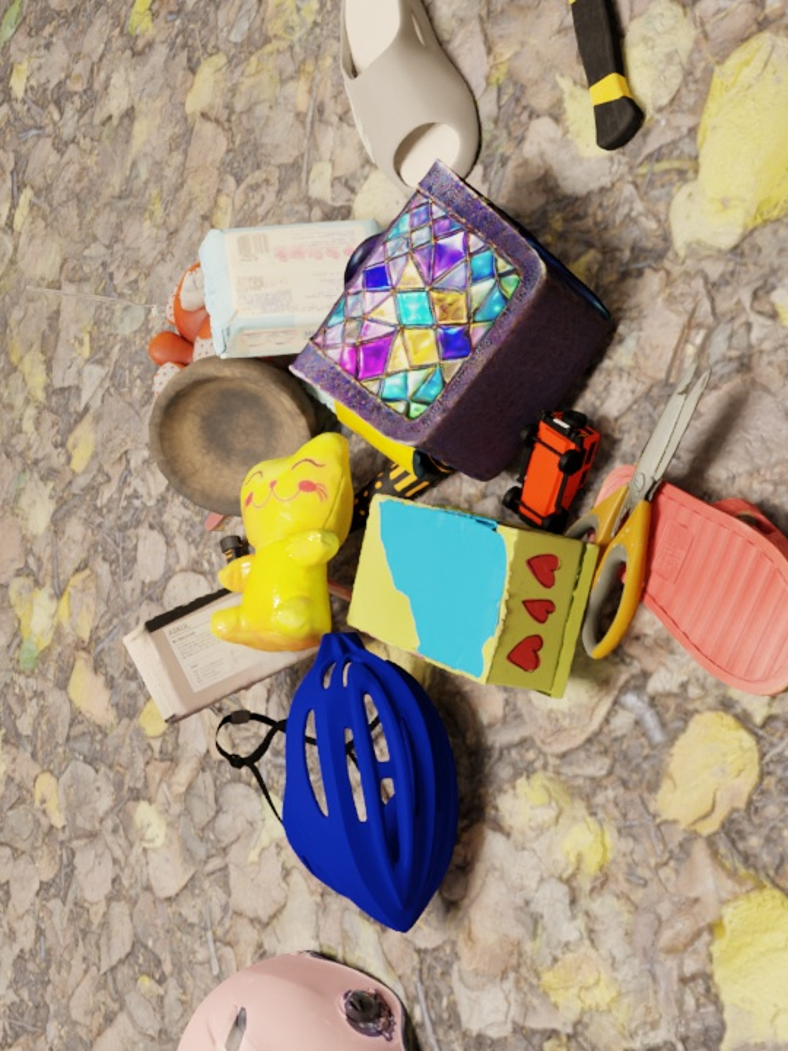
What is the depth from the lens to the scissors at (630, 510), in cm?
96.5
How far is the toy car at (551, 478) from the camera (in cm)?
104.1
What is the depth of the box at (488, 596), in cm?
104.7
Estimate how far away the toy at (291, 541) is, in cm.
117.0
